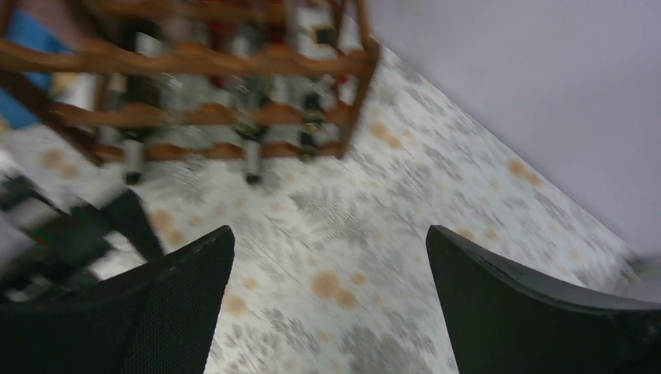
Q: Quick one: is the brown wooden wine rack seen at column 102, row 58 leftward of the tool tip?
A: yes
Q: Camera-to-brown wooden wine rack range?
A: around 35.5 centimeters
